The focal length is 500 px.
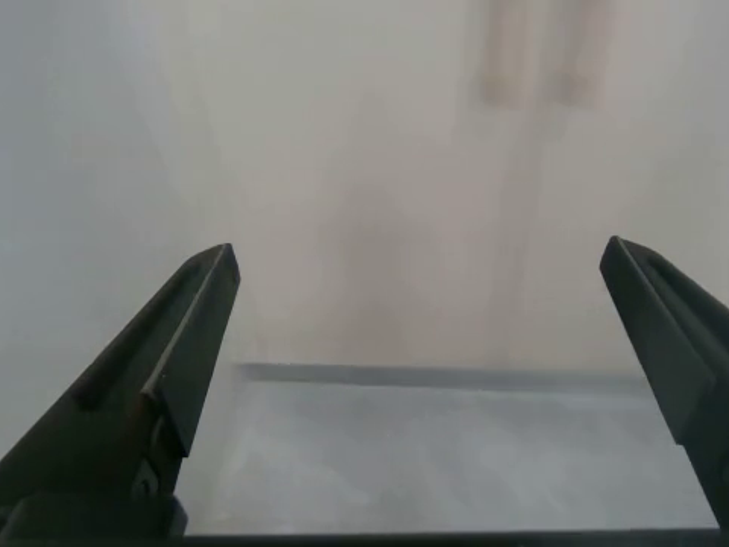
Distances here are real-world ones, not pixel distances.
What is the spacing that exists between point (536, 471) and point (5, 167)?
2.509ft

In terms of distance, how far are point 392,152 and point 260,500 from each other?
0.555 metres

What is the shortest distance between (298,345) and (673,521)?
2.019 ft

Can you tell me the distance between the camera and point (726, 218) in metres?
0.579

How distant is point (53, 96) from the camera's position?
1.393 ft

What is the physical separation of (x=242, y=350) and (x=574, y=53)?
60.5cm

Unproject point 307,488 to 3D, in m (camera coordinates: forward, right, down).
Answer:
(0.755, -0.089, 0.335)

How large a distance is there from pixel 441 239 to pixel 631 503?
1.618ft

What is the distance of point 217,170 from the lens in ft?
1.950

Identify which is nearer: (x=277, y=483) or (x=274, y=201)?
(x=274, y=201)

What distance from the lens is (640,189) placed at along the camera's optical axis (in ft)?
1.864

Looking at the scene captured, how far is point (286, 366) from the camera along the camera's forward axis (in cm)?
79.7

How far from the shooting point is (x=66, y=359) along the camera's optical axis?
0.442 meters

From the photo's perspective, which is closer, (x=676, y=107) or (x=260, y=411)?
(x=676, y=107)

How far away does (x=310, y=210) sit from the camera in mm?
619

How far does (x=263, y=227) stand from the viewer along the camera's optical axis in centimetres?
63.7

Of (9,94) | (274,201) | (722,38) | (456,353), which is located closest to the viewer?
(9,94)

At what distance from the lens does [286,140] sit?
1.855ft

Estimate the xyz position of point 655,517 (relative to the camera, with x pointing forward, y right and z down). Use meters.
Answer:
(0.682, 0.426, 0.357)

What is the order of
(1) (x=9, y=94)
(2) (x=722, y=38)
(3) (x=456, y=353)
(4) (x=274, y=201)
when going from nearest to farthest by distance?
(1) (x=9, y=94) → (2) (x=722, y=38) → (4) (x=274, y=201) → (3) (x=456, y=353)

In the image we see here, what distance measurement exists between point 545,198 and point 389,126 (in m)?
0.209

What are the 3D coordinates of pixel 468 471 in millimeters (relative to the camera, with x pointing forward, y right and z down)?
(756, 163, 313)
